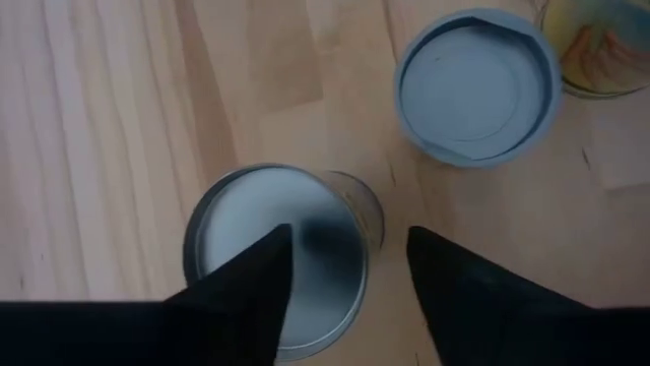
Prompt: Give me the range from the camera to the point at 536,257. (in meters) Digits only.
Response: 0.180

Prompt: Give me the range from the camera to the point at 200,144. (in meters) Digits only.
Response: 0.227

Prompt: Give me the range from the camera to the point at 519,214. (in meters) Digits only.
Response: 0.182

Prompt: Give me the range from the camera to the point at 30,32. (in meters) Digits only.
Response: 0.261

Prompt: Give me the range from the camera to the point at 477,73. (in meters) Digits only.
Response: 0.139

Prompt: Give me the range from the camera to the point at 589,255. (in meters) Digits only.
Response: 0.174

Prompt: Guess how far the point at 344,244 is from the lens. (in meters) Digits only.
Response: 0.104

